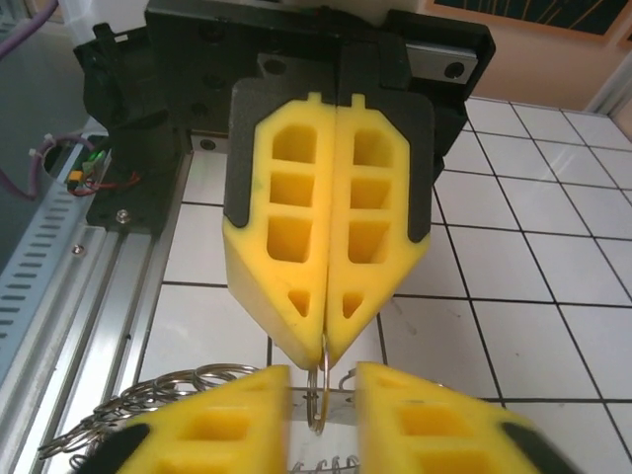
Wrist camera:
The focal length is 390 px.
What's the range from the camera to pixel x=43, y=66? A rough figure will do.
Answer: Roughly 52 centimeters
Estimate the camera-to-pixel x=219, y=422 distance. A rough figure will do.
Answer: Roughly 7 centimeters
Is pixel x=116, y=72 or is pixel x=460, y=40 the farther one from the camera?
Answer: Pixel x=116, y=72
